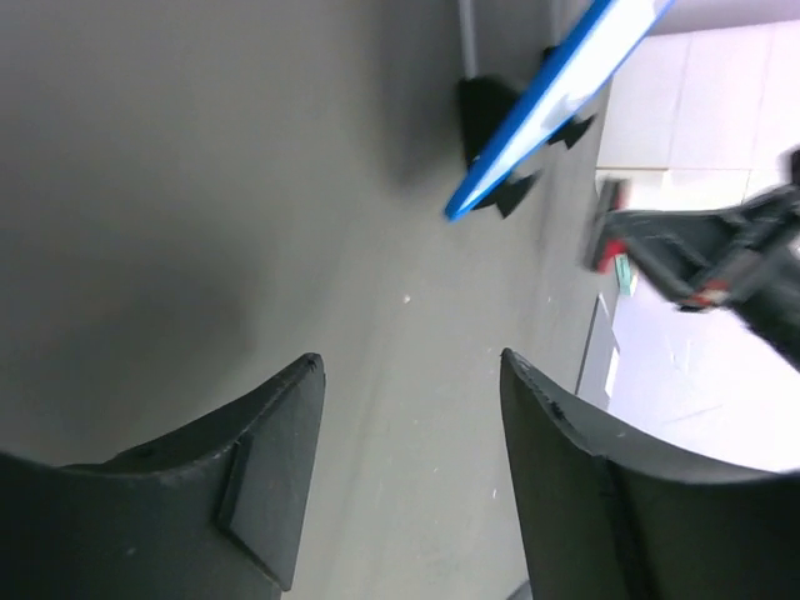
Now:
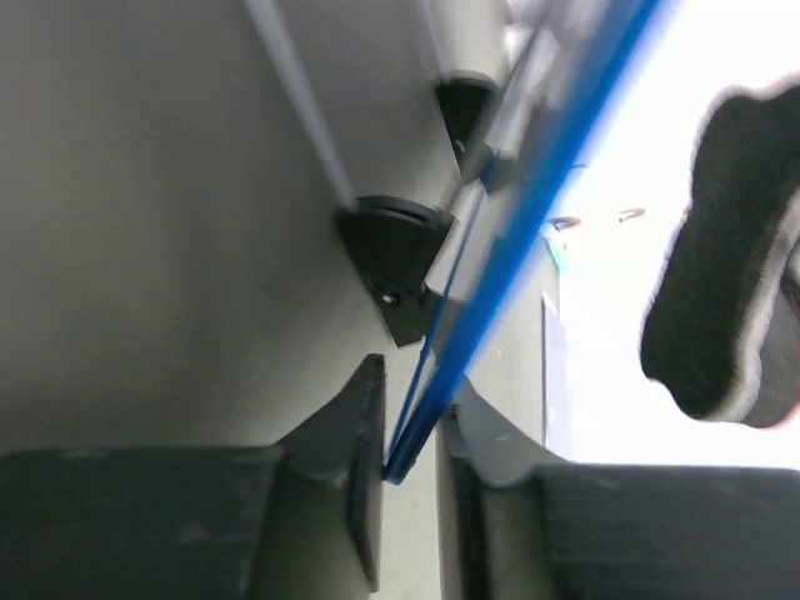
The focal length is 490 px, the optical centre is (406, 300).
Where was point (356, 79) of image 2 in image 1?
[500, 0]
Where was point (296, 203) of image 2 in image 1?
[446, 55]
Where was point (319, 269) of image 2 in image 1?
[447, 109]
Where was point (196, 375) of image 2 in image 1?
[374, 111]
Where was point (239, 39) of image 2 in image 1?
out of view
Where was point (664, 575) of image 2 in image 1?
on the gripper
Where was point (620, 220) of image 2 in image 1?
hidden
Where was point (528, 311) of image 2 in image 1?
[582, 293]
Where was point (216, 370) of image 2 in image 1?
[383, 118]
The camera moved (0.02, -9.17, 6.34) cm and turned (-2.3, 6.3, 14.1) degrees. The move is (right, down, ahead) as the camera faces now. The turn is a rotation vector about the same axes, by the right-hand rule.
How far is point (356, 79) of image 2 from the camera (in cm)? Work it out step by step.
In image 1: (500, 0)
Lens distortion: small
With the camera's turn undone = (500, 0) rotated by (2.3, -6.3, -14.1) degrees = (368, -33)
Parallax in y = -33 - 79 = -112 px
Pixels from centre = -33 - 300 = -333 px
Depth = (focal length · move down - pixels from centre · move ahead) / parallax = (490 · (-9.17) - (-333) · 6.34) / (-112) = (-4493.3 - (-2111.22)) / (-112) = -2382.08 / (-112) = 21.3 cm
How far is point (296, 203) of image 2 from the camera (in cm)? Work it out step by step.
In image 1: (446, 55)
Lens distortion: small
With the camera's turn undone = (446, 55) rotated by (2.3, -6.3, -14.1) degrees = (328, 33)
Parallax in y = 33 - 203 = -170 px
Pixels from centre = 33 - 300 = -267 px
Depth = (focal length · move down - pixels from centre · move ahead) / parallax = (490 · (-9.17) - (-267) · 6.34) / (-170) = (-4493.3 - (-1692.78)) / (-170) = -2800.52 / (-170) = 16.5 cm
